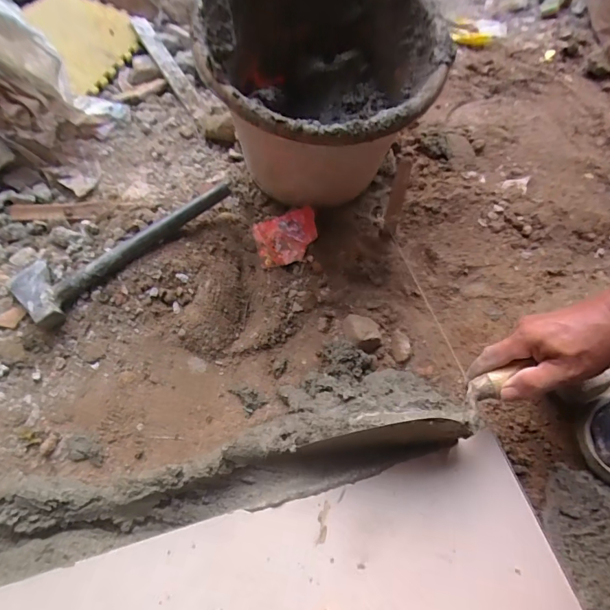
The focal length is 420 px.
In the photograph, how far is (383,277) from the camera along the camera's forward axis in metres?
0.535

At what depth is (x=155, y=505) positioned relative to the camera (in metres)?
0.391

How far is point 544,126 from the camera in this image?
0.628 metres

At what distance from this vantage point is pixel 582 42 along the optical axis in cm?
78.5

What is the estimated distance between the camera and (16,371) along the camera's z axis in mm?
456

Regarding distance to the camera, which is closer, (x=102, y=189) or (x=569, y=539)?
(x=569, y=539)

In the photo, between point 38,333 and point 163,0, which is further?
point 163,0

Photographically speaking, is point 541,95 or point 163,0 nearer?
point 541,95

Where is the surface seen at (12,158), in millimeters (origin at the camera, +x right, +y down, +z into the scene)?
(-411, -206, 585)

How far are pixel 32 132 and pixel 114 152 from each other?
0.112 metres

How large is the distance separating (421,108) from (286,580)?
448 millimetres

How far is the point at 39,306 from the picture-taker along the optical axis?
0.463m

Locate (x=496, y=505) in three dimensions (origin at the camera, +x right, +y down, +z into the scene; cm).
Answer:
(17.4, 18.2, 37.6)

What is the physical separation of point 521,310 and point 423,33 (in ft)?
1.122

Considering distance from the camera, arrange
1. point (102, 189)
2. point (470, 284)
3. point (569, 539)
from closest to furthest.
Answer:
point (569, 539) → point (470, 284) → point (102, 189)

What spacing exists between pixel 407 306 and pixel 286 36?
1.245 ft

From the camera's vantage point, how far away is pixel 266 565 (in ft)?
1.174

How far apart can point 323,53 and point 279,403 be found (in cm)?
45.2

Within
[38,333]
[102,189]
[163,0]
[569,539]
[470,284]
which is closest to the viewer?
[569,539]

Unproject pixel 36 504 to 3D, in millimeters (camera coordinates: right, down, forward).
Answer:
(-257, 191, 392)

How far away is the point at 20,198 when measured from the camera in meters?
0.584

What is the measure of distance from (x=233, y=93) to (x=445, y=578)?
1.567 ft

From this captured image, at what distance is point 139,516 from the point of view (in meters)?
0.397
